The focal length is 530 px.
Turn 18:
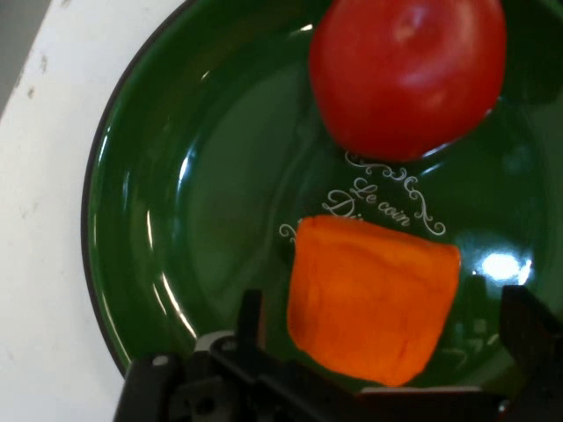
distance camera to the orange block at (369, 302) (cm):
17.5
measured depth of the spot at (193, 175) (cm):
24.8
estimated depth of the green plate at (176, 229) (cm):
24.7
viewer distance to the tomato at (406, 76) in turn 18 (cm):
17.5
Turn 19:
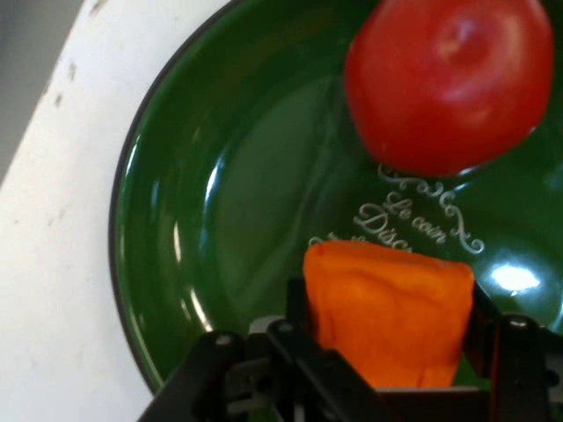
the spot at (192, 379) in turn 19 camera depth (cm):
11.6
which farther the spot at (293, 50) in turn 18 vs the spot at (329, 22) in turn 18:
spot at (293, 50) in turn 18
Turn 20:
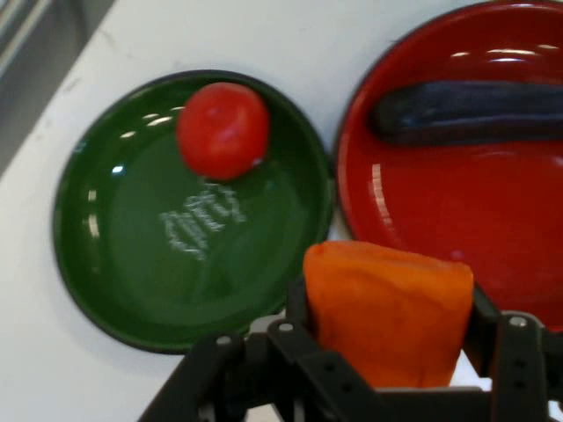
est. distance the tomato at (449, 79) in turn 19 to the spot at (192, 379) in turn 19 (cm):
11.8
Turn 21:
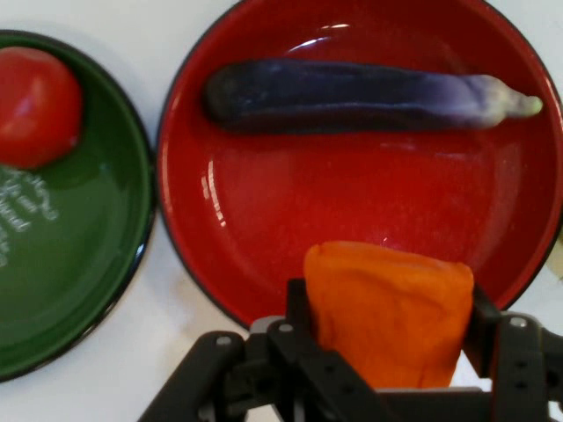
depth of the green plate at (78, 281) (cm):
34.7
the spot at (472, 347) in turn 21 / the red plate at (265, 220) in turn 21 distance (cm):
20.9
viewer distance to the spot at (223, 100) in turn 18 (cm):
24.6
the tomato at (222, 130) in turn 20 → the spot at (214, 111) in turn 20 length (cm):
1.6
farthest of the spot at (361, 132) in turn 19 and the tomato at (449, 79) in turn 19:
spot at (361, 132) in turn 19
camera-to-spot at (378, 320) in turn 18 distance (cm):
17.5
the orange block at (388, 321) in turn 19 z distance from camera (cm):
15.3
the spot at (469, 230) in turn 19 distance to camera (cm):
22.1
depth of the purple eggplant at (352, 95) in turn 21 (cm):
32.6
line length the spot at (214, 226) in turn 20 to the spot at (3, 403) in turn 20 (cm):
21.8
